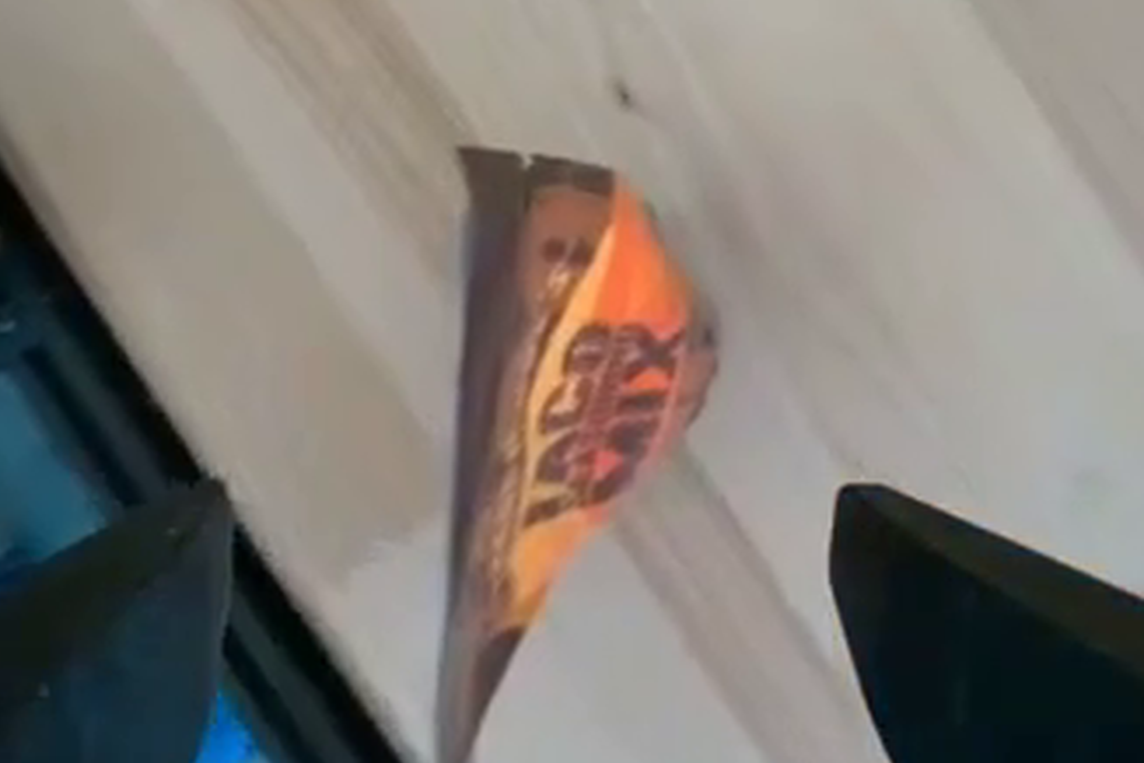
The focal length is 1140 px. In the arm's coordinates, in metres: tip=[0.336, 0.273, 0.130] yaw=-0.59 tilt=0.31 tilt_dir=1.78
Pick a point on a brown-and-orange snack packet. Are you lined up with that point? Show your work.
Brown-and-orange snack packet: pixel (565, 432)
Going straight down, the gripper lands at: (604, 400)
Offset right in the image: about -0.005 m
Offset up in the image: about -0.003 m
Image right, in the arm's axes = (cos(yaw), sin(yaw)) = (cos(-0.59), sin(-0.59)) = (0.831, -0.556)
Image up, in the arm's axes = (-sin(yaw), cos(yaw)) = (0.556, 0.831)
Move = offset right * image right + offset up * image up = -0.005 * (0.831, -0.556) + (-0.003) * (0.556, 0.831) = (-0.006, 0.000) m
Goal = tip + move = (0.336, 0.273) + (-0.006, 0.000) = (0.330, 0.273) m
Length of the move = sqrt((-0.006)^2 + 0.000^2) = 0.006 m
Lined up (within 0.02 m)? 0.006 < 0.02, so yes
